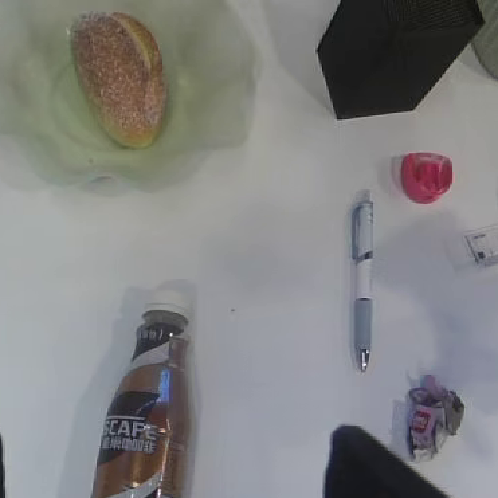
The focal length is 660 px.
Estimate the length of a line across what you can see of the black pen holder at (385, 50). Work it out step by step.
Real size ≈ 10.9 cm
Edge pixels: (320, 59), (454, 59)
Size in pixels = 454 - 320 = 134 px
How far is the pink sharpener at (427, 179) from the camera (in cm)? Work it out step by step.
Real size ≈ 4.0 cm
Edge pixels: (427, 153), (427, 203)
Size in pixels = 203 - 153 = 50 px
Distance from the camera = focal length · real size / size in pixels = 660 · 4.0 / 50 = 52.8 cm
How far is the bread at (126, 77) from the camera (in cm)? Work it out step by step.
Real size ≈ 6.2 cm
Edge pixels: (82, 89), (162, 68)
Size in pixels = √((162 - 82)² + (89 - 68)²) = 83 px
Distance from the camera = focal length · real size / size in pixels = 660 · 6.2 / 83 = 49.3 cm
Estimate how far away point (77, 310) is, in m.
0.488
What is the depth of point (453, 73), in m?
0.587
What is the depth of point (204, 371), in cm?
48.5
